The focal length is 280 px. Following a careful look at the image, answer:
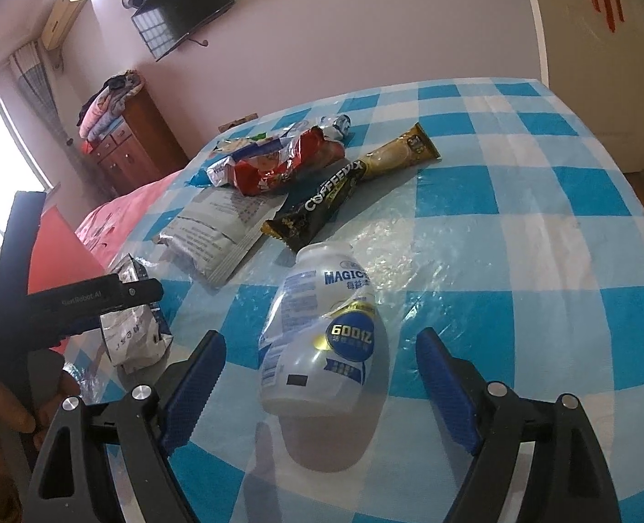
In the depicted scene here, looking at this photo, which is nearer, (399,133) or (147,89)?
(399,133)

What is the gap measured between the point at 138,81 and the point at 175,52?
43.4 centimetres

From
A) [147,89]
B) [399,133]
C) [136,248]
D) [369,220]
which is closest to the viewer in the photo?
[369,220]

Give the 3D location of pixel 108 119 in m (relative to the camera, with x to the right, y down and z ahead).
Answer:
(-1.517, -0.997, 1.368)

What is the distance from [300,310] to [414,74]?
4.563 feet

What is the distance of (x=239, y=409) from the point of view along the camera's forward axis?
5.25 inches

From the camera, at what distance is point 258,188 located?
231 millimetres

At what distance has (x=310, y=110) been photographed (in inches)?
15.79

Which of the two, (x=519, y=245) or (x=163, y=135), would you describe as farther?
(x=163, y=135)

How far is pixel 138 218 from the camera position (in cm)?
71.7

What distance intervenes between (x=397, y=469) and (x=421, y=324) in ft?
0.233

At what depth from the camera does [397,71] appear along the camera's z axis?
1.090 meters

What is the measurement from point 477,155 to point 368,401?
203 millimetres

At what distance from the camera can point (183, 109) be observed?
1618mm

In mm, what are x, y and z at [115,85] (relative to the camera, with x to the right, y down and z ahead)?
(-1417, -1195, 1237)

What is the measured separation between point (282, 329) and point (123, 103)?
2.123 m

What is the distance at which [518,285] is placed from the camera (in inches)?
4.72

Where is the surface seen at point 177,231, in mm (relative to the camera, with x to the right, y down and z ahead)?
(-139, -29, 243)

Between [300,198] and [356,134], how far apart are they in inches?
4.72

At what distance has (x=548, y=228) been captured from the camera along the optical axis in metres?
0.130

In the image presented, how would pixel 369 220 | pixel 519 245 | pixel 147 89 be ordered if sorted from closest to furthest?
1. pixel 519 245
2. pixel 369 220
3. pixel 147 89

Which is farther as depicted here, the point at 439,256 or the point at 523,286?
the point at 439,256

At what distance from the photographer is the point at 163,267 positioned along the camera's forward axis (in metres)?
0.255
